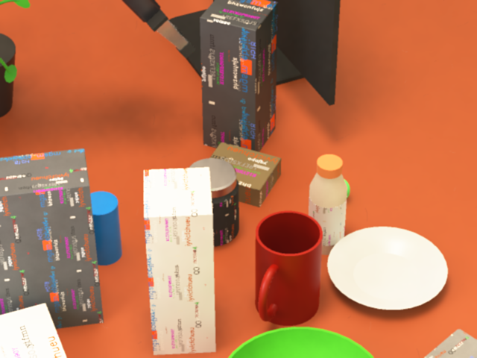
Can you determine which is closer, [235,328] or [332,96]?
[235,328]

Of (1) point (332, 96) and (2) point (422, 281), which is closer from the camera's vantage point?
(2) point (422, 281)

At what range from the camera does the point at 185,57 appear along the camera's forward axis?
1610mm

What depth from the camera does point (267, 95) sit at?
1.670 m

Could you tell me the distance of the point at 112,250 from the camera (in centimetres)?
152.1

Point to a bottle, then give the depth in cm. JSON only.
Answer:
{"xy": [329, 200], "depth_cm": 148.9}

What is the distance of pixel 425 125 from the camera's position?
174.4cm

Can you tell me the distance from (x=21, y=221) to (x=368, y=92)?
0.645 meters

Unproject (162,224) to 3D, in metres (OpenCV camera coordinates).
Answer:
(-0.078, 0.047, 1.295)

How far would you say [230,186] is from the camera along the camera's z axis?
59.25 inches

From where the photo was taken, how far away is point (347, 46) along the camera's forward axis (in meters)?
1.894

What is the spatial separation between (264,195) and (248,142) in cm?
9.3

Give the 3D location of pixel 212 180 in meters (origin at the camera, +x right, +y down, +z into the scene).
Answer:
(-0.031, 0.002, 1.507)

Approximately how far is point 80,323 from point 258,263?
0.717 feet

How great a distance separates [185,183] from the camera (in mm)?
1328

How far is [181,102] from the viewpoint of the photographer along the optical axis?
1.788 m

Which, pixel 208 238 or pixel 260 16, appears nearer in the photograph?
pixel 208 238

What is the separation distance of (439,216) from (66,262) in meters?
0.492

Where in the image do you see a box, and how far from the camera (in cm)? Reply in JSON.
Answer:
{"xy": [238, 72], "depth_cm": 161.0}
